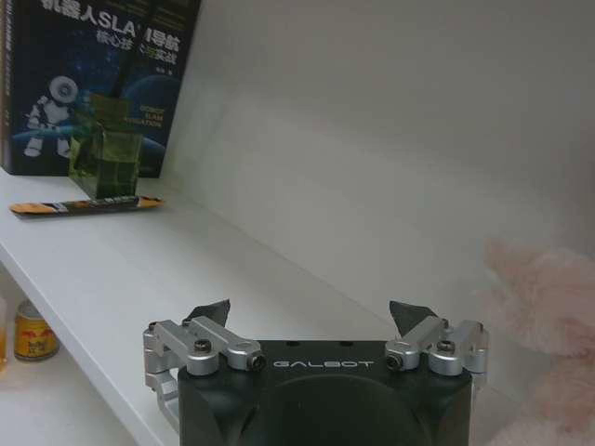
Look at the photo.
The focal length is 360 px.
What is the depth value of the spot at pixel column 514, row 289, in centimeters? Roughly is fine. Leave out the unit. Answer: 19
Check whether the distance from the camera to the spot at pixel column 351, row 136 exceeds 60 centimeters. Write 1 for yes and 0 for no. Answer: 0
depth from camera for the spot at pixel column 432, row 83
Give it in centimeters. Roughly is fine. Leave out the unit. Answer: 31
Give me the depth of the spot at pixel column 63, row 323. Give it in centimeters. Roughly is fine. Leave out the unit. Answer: 24
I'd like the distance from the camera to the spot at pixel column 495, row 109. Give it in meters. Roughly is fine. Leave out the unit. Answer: 0.28
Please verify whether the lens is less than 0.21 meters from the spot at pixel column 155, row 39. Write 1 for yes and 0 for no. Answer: 0
